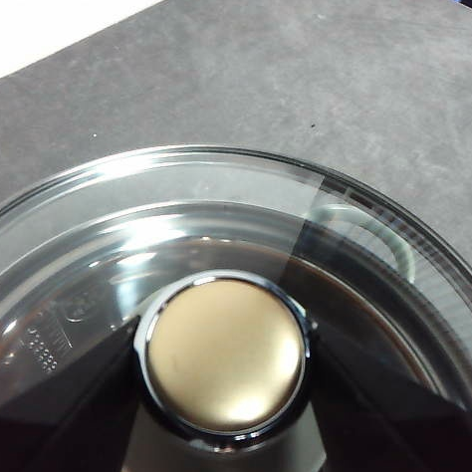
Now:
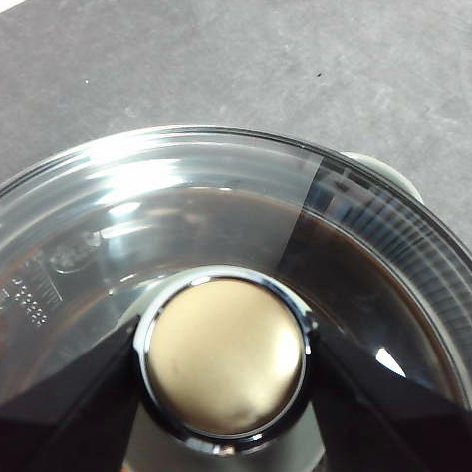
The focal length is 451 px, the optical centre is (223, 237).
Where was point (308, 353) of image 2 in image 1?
moved
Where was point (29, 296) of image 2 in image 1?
[42, 344]
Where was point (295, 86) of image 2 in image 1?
[290, 136]
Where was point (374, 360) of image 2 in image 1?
on the gripper
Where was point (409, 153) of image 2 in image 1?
[401, 198]
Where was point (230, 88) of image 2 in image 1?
[229, 139]
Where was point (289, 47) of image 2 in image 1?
[284, 100]
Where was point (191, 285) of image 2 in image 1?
moved
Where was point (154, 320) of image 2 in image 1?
moved
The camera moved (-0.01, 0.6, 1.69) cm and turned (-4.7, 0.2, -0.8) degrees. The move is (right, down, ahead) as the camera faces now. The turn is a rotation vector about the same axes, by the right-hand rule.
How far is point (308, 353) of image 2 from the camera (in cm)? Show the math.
Match in image 1: it moved, so can't triangulate
Depth ≈ 11.2 cm
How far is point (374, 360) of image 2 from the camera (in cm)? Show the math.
Match in image 1: it moves with the camera, so can't triangulate
Depth ≈ 9.9 cm
